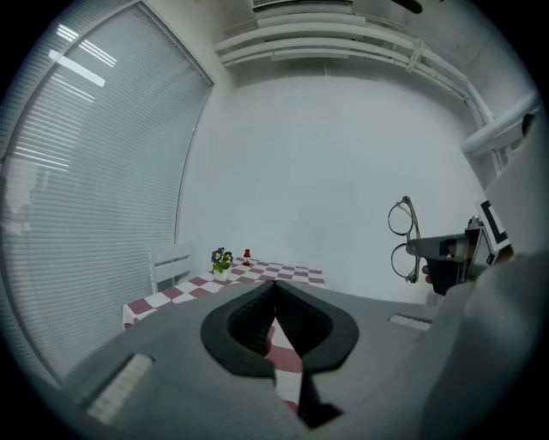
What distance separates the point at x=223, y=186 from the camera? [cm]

The point at x=223, y=186 sits about 104.1 centimeters away.

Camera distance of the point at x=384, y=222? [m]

It's about 0.752 meters away.

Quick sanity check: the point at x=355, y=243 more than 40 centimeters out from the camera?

yes

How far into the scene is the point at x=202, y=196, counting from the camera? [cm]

Maybe 104.4 centimeters.

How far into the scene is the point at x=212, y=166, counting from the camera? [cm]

I'd estimate 107.6 centimeters.

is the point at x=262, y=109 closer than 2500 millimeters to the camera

yes

